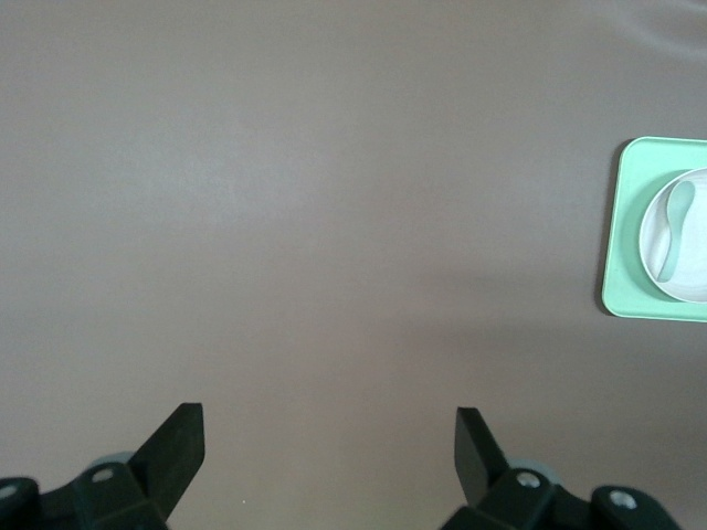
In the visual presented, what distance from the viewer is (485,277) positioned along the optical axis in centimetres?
64.3

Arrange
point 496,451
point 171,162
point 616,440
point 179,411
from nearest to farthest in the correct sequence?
point 496,451 < point 179,411 < point 171,162 < point 616,440

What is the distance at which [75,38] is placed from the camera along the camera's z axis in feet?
1.99

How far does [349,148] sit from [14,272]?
537mm

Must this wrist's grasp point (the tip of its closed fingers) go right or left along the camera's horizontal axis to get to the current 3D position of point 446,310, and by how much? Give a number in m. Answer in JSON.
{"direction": "right", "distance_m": 0.146}

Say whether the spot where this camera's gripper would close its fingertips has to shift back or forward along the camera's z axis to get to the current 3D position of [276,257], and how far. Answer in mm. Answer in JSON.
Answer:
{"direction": "forward", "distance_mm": 475}

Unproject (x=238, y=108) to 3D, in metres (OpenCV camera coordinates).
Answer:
(-0.172, -0.233, 0.617)

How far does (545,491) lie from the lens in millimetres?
102

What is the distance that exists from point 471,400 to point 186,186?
539mm

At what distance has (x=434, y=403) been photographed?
662mm

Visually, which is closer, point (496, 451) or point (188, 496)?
point (496, 451)

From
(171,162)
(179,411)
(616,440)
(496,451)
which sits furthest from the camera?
(616,440)

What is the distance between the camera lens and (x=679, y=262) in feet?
2.05

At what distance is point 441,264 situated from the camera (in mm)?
641

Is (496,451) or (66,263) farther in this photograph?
(66,263)

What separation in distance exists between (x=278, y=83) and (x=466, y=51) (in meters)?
0.27

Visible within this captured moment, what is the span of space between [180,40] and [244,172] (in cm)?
20.7

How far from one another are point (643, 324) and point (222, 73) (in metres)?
0.73

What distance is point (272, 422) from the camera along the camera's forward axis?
66.6 cm

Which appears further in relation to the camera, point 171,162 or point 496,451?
point 171,162

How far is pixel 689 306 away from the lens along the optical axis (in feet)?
2.10

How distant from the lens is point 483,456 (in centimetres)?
11.8

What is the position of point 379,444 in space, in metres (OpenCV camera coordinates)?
(0.035, 0.274, 0.669)

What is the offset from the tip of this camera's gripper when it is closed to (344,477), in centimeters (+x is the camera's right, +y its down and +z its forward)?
(-1.0, 26.7, 51.0)

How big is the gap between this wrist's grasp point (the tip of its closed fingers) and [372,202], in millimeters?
495

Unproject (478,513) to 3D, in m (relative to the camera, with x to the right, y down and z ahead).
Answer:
(0.026, 0.051, 0.089)

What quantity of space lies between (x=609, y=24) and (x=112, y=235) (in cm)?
78.6
